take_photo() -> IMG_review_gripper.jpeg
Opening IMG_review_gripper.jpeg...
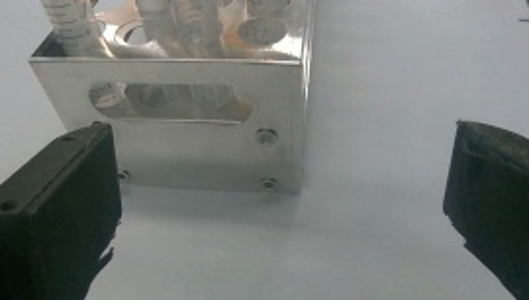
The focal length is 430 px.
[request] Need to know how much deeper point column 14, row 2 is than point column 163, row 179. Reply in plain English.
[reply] With point column 163, row 179 set to zero depth, point column 14, row 2 sits at 6 inches.
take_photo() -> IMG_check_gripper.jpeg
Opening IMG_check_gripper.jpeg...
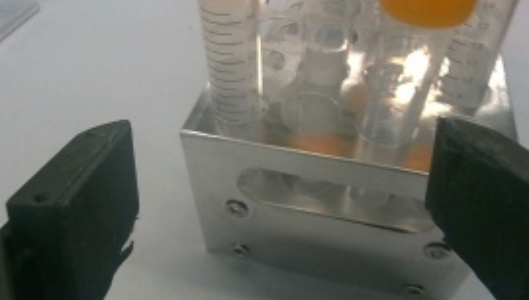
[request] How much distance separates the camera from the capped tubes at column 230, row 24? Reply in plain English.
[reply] Looking through the camera, the capped tubes at column 230, row 24 are about 4 inches away.
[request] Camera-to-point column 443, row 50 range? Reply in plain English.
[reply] The distance from the camera to point column 443, row 50 is 4 inches.
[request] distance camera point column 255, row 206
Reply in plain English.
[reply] From the lens, point column 255, row 206 is about 6 inches away.
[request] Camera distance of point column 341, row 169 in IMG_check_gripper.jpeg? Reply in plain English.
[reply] The camera is separated from point column 341, row 169 in IMG_check_gripper.jpeg by 5 inches.
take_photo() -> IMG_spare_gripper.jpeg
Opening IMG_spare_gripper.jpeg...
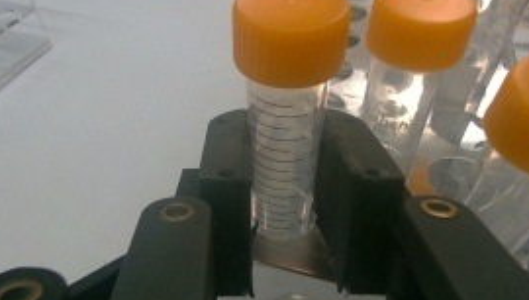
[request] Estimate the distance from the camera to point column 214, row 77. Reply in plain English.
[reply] The distance from the camera to point column 214, row 77 is 11 inches.
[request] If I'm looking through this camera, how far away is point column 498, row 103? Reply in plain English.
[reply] As far as I can tell, point column 498, row 103 is 3 inches from the camera.
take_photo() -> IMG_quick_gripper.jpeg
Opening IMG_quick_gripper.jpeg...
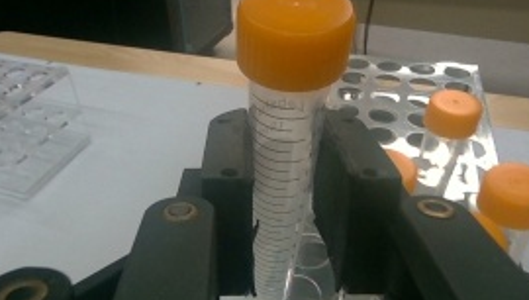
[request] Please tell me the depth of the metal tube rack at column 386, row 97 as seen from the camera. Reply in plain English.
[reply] In this image, the depth of the metal tube rack at column 386, row 97 is roughly 11 inches.
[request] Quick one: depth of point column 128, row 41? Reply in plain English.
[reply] Seen from the camera, point column 128, row 41 lies at a depth of 61 inches.
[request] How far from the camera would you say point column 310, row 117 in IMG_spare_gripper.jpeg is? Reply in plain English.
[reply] Looking through the camera, point column 310, row 117 in IMG_spare_gripper.jpeg is about 3 inches away.
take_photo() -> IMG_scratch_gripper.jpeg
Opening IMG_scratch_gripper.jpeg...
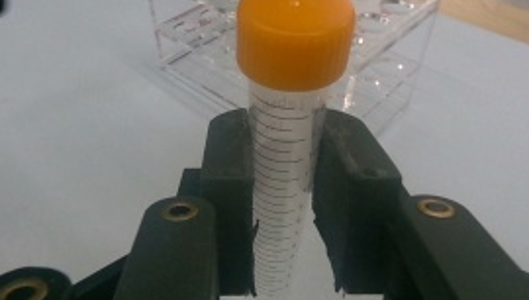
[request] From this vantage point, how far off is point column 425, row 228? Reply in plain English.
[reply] The distance between the lens and point column 425, row 228 is 3 inches.
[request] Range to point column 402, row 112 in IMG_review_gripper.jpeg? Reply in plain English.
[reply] The estimated depth of point column 402, row 112 in IMG_review_gripper.jpeg from the camera is 9 inches.
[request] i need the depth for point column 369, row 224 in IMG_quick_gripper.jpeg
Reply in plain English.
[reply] Point column 369, row 224 in IMG_quick_gripper.jpeg appears at a camera distance of 3 inches.
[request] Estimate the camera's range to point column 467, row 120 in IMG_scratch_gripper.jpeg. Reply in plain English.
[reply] The distance from the camera to point column 467, row 120 in IMG_scratch_gripper.jpeg is 11 inches.
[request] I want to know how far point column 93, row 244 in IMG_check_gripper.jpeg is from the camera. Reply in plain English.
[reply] The camera is separated from point column 93, row 244 in IMG_check_gripper.jpeg by 3 inches.
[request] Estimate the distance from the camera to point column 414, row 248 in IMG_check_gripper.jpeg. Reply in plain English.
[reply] The depth of point column 414, row 248 in IMG_check_gripper.jpeg is 6 inches.
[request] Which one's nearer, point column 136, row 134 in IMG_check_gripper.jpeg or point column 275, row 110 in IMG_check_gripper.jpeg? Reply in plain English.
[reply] When point column 136, row 134 in IMG_check_gripper.jpeg and point column 275, row 110 in IMG_check_gripper.jpeg are compared by distance to the camera, the closer is point column 275, row 110 in IMG_check_gripper.jpeg.
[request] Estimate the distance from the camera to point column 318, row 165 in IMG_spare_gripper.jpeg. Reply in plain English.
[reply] Point column 318, row 165 in IMG_spare_gripper.jpeg lies at roughly 4 inches from the camera.
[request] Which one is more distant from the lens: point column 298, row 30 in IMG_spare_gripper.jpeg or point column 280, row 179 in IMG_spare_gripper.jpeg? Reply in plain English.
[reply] Between point column 298, row 30 in IMG_spare_gripper.jpeg and point column 280, row 179 in IMG_spare_gripper.jpeg, the greater distance from the camera belongs to point column 280, row 179 in IMG_spare_gripper.jpeg.
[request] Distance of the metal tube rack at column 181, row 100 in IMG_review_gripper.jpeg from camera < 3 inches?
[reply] no
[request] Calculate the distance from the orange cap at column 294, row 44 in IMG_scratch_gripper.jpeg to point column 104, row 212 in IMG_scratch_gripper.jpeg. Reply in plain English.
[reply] The 3D distance between the orange cap at column 294, row 44 in IMG_scratch_gripper.jpeg and point column 104, row 212 in IMG_scratch_gripper.jpeg comes to 7 inches.
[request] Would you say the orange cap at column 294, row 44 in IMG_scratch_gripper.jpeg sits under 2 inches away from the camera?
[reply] no
